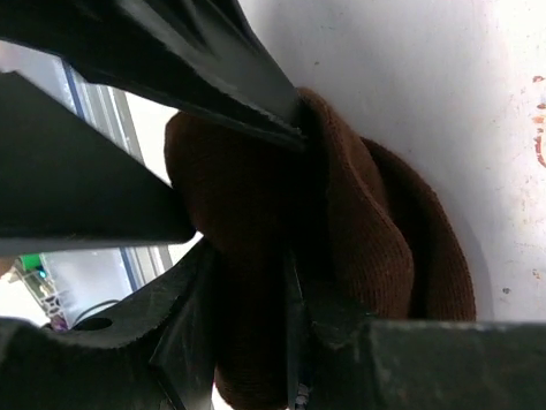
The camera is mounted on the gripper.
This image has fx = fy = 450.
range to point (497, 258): 109 millimetres
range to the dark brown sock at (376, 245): 106 millimetres
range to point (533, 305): 106 millimetres
